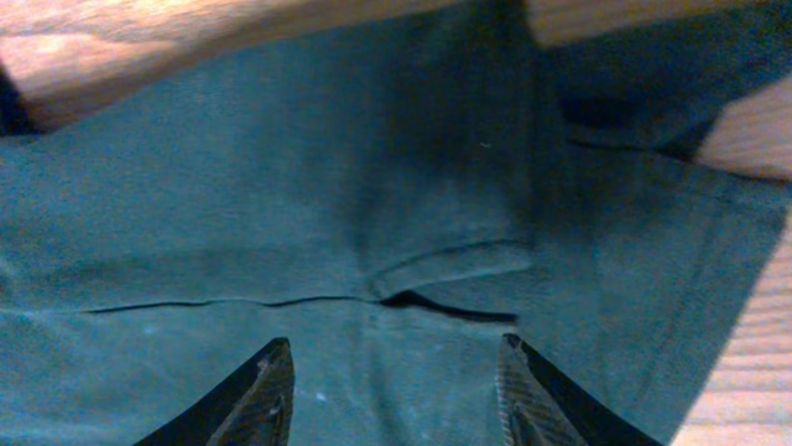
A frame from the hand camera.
How far does the hand have to reach forward to get level with the fabric at column 366, row 162? (in mm) Return JSON.
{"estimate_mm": 64}
Tell me the horizontal and vertical moves to align the end effector with the fabric at column 366, row 162. (in mm) Return JSON. Positive means left and down.
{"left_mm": 9, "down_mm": -31}
